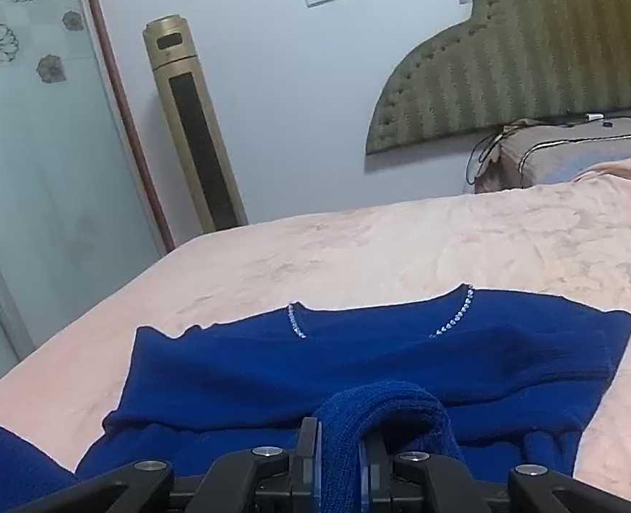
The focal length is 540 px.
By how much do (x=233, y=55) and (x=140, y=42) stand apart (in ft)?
1.058

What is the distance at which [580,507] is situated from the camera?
72mm

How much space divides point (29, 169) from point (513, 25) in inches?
52.43

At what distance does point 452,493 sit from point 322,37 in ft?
5.178

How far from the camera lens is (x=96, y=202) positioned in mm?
1455

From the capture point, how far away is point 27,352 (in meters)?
1.060

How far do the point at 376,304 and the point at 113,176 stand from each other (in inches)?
49.64

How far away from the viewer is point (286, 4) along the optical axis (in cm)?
148.5

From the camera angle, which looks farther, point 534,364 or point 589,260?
point 589,260

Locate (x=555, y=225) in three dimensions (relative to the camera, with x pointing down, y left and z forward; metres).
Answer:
(-0.041, -0.289, 0.609)

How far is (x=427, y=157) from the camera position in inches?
61.63

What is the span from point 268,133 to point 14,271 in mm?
859

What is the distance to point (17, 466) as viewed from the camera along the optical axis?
23.4 cm

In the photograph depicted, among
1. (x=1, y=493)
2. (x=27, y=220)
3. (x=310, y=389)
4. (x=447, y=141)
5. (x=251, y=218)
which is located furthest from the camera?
(x=251, y=218)

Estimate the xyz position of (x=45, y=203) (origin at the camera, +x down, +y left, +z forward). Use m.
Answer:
(-0.144, 0.677, 1.237)

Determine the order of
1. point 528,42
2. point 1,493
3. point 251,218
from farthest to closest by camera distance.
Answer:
point 251,218 → point 528,42 → point 1,493

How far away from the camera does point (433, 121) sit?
1495mm

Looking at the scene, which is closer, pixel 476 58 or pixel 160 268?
pixel 160 268

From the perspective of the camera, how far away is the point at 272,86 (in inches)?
62.06

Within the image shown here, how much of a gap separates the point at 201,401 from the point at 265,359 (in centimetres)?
6.7

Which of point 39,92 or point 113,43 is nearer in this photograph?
point 39,92

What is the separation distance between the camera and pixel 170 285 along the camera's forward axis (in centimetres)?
78.3

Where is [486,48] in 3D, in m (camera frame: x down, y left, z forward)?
(-0.596, -0.473, 1.391)
